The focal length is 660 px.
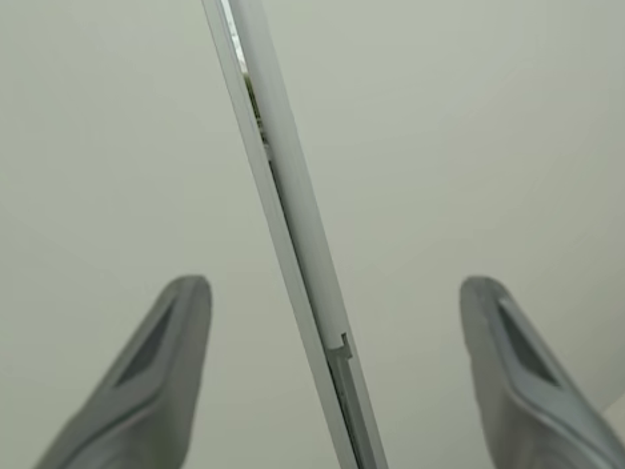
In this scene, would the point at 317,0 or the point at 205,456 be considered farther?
the point at 317,0

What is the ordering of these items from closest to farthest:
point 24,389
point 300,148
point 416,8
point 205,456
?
point 24,389, point 205,456, point 300,148, point 416,8

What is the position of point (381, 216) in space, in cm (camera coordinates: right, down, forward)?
(9.5, -2.4, 87.4)

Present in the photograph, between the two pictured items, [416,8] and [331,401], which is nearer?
[331,401]

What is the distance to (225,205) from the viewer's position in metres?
0.743

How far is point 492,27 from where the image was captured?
1015 mm

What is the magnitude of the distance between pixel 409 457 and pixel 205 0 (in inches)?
25.27

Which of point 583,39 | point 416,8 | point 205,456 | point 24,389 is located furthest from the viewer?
point 583,39

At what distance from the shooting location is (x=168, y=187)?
2.308 ft

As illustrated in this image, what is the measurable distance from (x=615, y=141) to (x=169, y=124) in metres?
0.876

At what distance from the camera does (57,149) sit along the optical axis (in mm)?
640

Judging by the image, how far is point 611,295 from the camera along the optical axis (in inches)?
46.12

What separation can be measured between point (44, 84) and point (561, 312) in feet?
2.831

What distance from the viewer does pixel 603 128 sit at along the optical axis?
117.9 centimetres

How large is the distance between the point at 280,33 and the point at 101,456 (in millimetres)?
769

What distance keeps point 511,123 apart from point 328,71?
35.9cm

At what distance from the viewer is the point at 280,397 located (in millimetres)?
767

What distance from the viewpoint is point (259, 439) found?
0.745 meters

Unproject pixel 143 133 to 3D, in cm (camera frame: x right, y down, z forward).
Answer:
(-17.5, -10.5, 69.2)

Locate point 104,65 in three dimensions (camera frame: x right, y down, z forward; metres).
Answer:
(-0.209, -0.171, 0.673)

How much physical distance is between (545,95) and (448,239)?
0.345 m

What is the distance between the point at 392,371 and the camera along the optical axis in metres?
0.871

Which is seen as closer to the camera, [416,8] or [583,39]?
[416,8]
